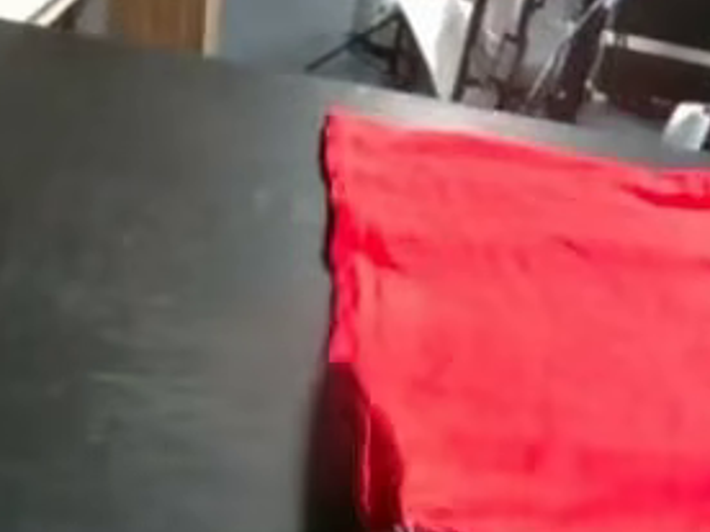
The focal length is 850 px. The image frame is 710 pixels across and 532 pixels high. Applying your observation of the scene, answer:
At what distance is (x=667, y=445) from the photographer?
309mm

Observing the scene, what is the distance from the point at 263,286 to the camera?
1.224 ft

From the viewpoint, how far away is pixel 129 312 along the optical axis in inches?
13.20

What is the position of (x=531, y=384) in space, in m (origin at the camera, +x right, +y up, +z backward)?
(0.070, -0.047, -0.333)

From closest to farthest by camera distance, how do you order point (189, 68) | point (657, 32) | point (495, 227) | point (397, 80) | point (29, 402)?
point (29, 402)
point (495, 227)
point (189, 68)
point (397, 80)
point (657, 32)

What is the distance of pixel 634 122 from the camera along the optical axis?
12.039 ft

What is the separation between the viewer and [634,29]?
3953mm

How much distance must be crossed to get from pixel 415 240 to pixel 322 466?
0.557ft

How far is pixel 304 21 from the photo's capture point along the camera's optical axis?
405.5cm

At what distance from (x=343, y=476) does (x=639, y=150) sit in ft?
1.55

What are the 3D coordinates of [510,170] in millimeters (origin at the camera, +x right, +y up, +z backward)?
(97, 58, -529)

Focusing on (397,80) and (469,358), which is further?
(397,80)

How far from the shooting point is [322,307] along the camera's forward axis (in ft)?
1.21

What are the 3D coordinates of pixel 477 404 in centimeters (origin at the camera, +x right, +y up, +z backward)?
(4.6, -5.2, -31.3)

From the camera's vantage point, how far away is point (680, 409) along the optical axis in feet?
1.11

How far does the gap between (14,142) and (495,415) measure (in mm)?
299

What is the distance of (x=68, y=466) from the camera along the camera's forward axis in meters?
0.26

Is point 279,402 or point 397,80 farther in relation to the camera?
point 397,80

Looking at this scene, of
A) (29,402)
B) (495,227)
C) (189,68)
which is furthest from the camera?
(189,68)

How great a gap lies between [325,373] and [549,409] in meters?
0.09

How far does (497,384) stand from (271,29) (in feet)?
12.20

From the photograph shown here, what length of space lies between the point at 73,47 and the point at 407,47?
2987 mm

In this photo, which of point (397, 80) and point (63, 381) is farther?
point (397, 80)
